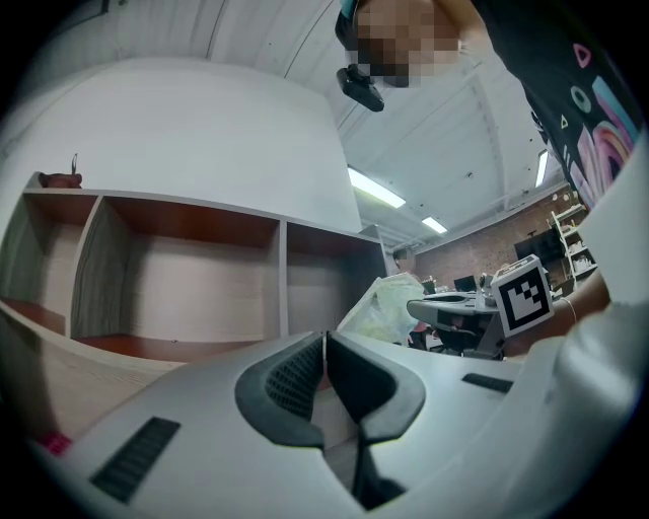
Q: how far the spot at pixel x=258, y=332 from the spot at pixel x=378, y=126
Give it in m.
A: about 2.43 meters
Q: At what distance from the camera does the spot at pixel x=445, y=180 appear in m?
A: about 2.57 meters
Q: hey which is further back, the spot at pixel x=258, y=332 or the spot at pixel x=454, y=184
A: the spot at pixel x=454, y=184
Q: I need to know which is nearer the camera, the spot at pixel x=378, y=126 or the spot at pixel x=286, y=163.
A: the spot at pixel x=286, y=163
